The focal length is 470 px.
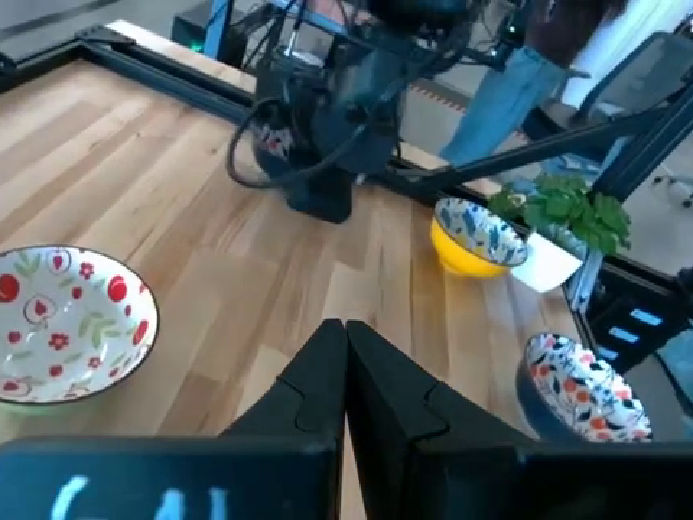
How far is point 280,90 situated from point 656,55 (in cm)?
298.7

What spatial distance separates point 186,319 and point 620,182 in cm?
56.7

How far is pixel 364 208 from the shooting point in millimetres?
613

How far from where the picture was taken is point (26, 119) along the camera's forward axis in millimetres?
474

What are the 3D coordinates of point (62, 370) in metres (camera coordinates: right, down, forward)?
(-0.187, 0.073, 0.292)

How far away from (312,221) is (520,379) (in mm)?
273

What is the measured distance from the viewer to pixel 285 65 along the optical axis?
43.0cm

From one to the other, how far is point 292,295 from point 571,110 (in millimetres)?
3005

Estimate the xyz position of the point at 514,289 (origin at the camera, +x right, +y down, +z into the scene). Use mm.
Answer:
(212, 38, 613)

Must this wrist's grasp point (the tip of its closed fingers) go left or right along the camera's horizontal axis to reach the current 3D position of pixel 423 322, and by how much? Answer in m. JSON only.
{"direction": "right", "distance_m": 0.077}

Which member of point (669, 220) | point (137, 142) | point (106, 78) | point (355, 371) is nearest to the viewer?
point (355, 371)

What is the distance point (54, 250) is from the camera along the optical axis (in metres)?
0.30

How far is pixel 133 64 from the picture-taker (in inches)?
24.36

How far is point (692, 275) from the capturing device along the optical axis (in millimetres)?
756

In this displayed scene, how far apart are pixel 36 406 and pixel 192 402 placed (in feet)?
0.36

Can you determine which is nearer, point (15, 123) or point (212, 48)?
point (15, 123)

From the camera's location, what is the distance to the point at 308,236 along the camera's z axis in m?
0.52

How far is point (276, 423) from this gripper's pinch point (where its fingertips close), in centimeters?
5.1

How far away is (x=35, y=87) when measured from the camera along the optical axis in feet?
1.71

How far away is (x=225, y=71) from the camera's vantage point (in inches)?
29.66

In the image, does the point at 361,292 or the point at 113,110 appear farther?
the point at 113,110

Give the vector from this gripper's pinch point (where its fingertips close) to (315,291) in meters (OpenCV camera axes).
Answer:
(-0.032, 0.011, 0.350)

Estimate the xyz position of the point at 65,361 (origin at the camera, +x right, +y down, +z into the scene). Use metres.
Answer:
(-0.188, 0.068, 0.296)

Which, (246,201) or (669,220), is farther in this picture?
(669,220)

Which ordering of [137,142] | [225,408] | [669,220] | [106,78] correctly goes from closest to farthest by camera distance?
[225,408] < [137,142] < [106,78] < [669,220]

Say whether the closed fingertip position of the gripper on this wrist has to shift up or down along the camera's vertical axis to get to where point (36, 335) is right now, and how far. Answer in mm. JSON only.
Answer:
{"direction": "down", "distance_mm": 31}

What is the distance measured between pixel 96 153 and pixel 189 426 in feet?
1.07
